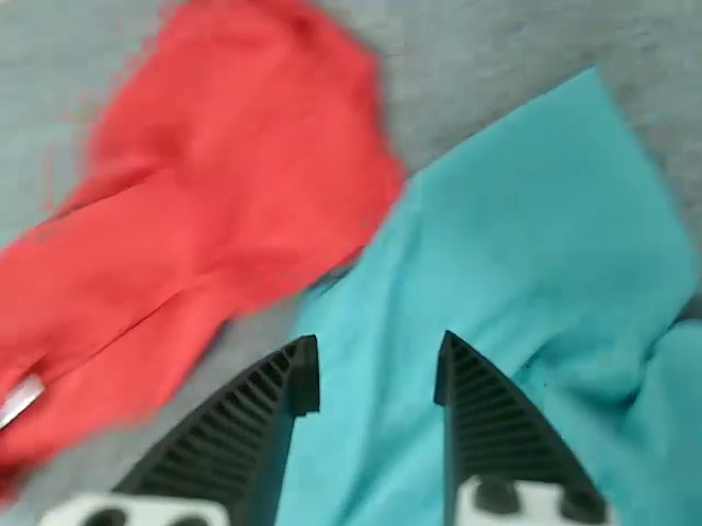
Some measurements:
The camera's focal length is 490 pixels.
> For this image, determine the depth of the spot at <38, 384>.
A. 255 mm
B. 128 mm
A
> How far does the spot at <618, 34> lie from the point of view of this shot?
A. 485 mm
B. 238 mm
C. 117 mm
B
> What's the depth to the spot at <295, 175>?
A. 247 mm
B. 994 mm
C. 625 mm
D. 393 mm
A
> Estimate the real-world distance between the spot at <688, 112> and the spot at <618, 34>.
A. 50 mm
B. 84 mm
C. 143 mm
A
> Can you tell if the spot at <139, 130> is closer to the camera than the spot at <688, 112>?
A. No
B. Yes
A
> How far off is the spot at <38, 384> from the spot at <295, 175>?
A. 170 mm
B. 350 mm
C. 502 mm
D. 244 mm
A
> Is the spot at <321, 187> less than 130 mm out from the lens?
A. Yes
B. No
B
